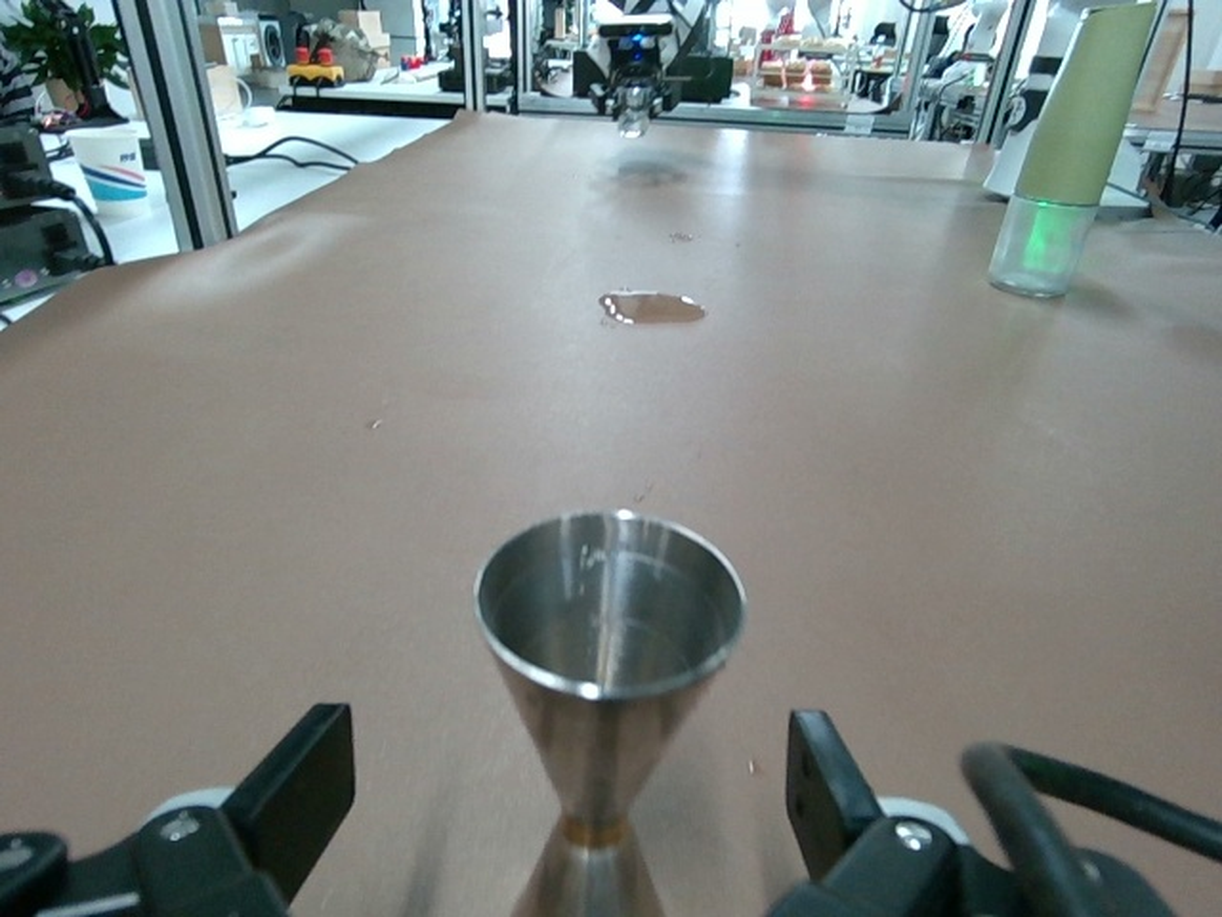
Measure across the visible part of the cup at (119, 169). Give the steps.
Actual span ~ 5.9 cm
Opposite edges: (84, 175), (141, 166)
Apparent span = sqrt((141 - 84)**2 + (175 - 166)**2) = 58 px
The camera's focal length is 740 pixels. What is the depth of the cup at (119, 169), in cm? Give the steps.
Distance from the camera = focal length * actual span / apparent span = 740 * 5.9 / 58 = 75.3 cm
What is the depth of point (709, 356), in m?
0.529
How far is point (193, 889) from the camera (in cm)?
8.8
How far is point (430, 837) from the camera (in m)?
0.210
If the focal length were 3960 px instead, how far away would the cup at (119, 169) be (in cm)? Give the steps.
Distance from the camera = focal length * actual span / apparent span = 3960 * 5.9 / 58 = 402.8 cm
